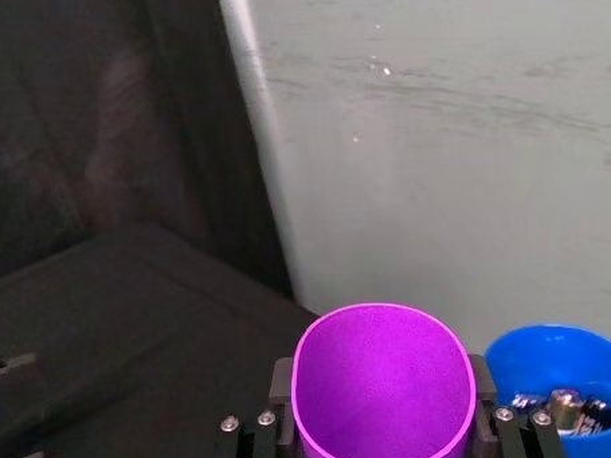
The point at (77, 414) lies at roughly 50 cm from the camera.
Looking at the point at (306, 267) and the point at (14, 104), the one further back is the point at (306, 267).
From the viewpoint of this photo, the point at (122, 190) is 84 cm away.
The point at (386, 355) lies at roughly 17 cm from the camera.
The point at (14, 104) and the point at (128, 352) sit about 39 cm from each other.
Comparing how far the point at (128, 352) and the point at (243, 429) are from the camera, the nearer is the point at (243, 429).
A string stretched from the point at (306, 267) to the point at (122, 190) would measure 42 cm.
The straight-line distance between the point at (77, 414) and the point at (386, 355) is 42 cm.
